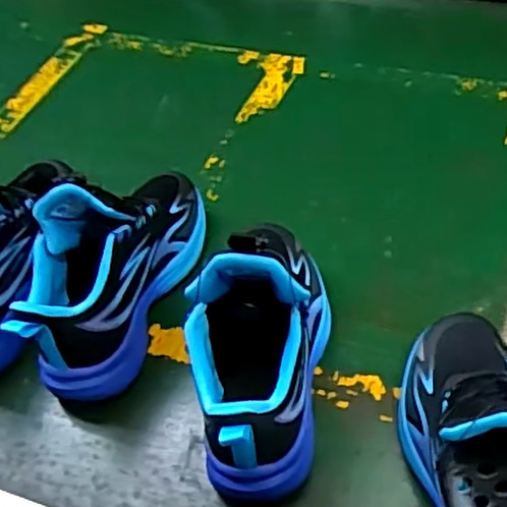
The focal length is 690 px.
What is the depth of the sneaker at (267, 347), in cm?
51.9
